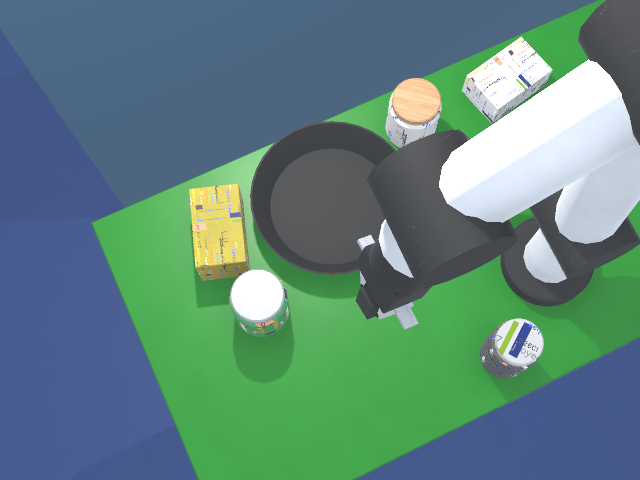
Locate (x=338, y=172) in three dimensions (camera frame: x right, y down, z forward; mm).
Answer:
(28, -103, 1277)

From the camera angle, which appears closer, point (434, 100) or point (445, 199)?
point (445, 199)

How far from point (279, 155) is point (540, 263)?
414mm

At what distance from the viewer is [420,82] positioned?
47.75 inches

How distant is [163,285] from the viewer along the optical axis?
4.037 feet

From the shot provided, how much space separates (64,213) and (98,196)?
9.9 cm

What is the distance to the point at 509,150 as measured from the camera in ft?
2.170

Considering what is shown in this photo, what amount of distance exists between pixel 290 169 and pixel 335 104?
0.907m

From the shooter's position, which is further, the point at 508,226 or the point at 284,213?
the point at 284,213

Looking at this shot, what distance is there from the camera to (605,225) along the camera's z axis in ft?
3.002

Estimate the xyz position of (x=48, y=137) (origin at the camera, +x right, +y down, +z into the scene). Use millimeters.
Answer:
(-743, -281, 2282)

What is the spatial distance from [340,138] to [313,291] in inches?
9.43

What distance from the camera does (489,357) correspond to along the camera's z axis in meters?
1.134

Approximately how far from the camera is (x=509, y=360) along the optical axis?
1.080 meters

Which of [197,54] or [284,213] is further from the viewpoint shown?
[197,54]

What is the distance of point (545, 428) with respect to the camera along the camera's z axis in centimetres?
204.4

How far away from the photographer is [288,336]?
1207 mm
